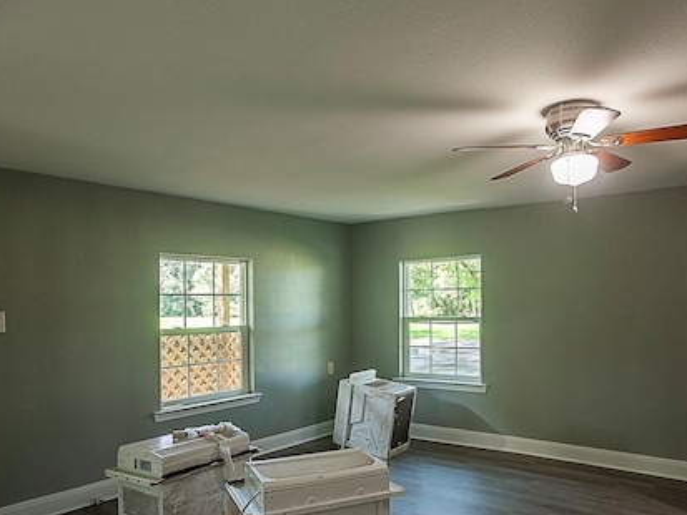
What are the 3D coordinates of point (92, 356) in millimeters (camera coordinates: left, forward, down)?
(1791, 3901, 719)

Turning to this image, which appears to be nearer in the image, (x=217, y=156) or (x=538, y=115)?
(x=538, y=115)

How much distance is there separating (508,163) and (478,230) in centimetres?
177

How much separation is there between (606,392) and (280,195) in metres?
3.20

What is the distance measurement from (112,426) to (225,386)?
1.07 meters

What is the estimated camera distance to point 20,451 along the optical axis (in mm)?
3518

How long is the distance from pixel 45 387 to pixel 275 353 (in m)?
2.02

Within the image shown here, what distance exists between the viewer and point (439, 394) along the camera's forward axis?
5.24 m

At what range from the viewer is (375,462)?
2.61 metres

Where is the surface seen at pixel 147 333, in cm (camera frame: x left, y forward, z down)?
(152, 422, 60)

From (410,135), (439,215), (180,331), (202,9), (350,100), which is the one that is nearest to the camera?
(202,9)

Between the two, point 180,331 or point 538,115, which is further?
point 180,331

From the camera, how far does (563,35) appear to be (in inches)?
67.7

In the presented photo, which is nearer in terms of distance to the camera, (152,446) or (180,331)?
(152,446)

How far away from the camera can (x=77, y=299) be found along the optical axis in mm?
3862

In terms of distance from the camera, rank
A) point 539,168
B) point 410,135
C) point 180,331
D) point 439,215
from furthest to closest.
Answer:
point 439,215
point 180,331
point 539,168
point 410,135

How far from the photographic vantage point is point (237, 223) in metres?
4.93

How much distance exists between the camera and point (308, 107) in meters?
2.41

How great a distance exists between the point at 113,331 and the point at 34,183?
114 cm

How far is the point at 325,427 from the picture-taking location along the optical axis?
18.3ft

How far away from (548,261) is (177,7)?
3.91 metres

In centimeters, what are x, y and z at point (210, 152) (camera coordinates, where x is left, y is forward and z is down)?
(76, 316, -60)

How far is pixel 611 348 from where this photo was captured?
4291 mm
